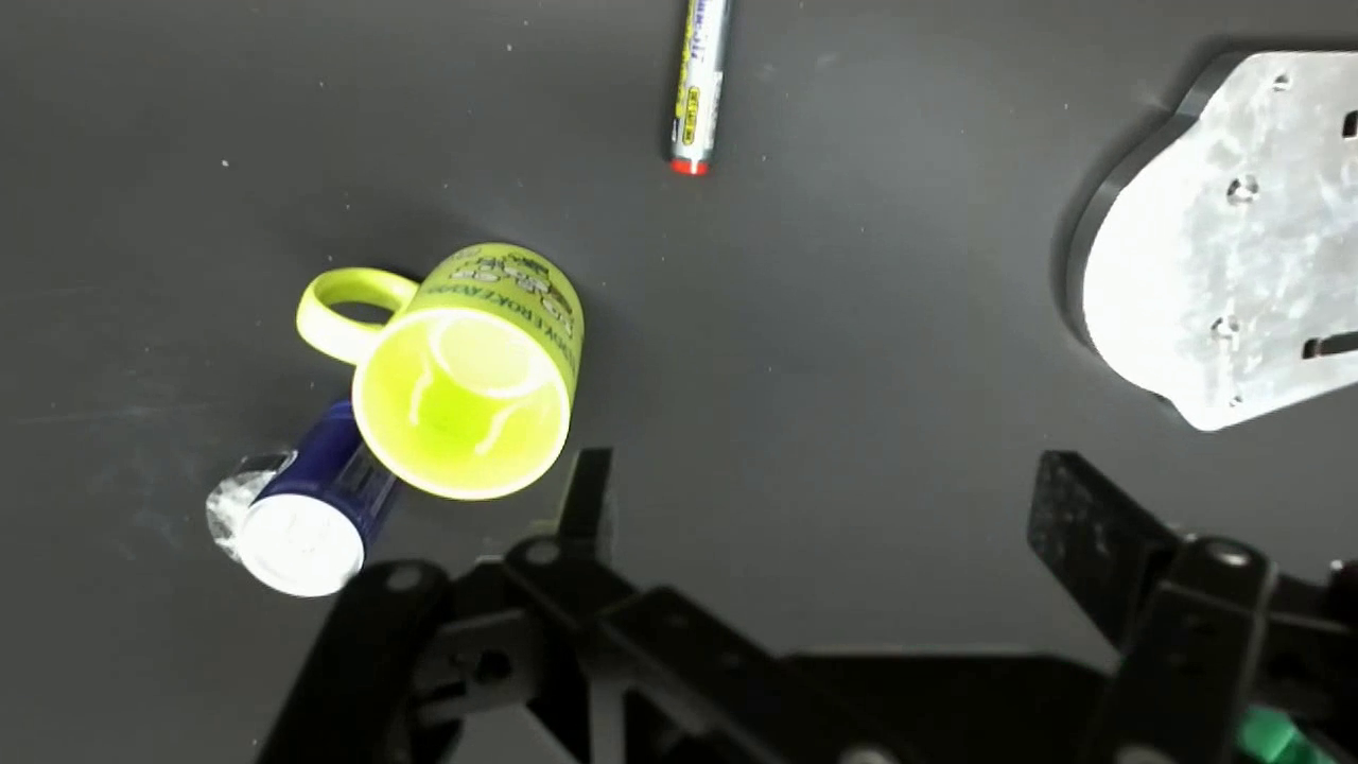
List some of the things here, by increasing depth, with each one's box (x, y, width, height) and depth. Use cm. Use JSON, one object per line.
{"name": "dark blue can", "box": [236, 400, 162, 196], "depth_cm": 32.5}
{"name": "yellow-green mug", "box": [297, 243, 287, 257], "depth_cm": 36.7}
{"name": "silver metal plate", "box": [1068, 51, 290, 380], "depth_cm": 38.2}

